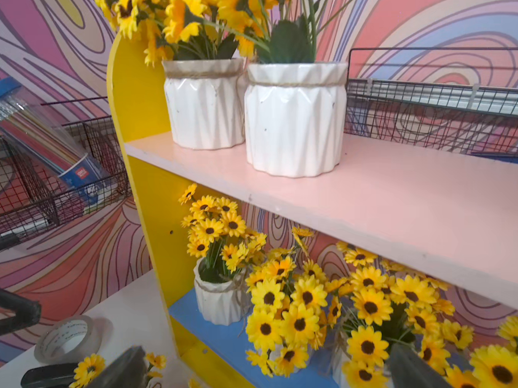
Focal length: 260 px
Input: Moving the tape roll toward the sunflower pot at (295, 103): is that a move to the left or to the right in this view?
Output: Right.
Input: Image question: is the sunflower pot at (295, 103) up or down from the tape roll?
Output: Up.
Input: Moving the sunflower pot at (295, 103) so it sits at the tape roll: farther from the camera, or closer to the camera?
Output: Farther.
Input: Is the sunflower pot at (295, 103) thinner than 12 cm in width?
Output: Yep.
